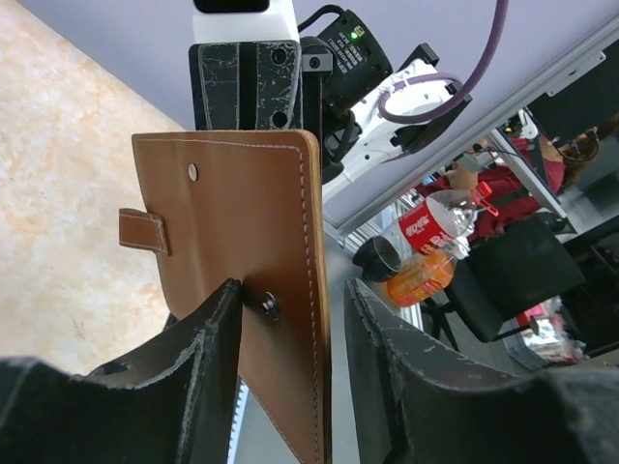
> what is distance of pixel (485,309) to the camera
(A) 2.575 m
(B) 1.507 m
(A) 2.575 m
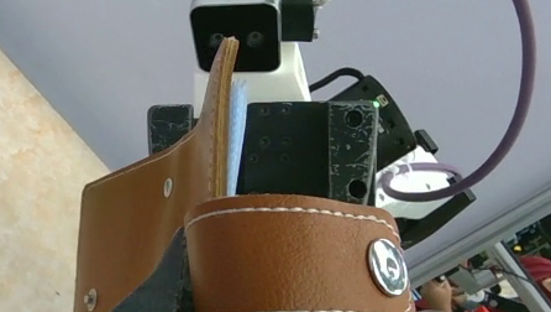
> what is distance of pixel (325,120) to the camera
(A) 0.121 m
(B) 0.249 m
(B) 0.249 m
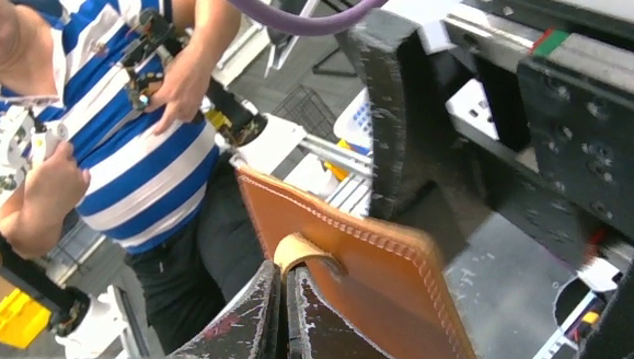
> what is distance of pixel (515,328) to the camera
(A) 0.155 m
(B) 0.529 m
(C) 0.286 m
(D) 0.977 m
(B) 0.529 m
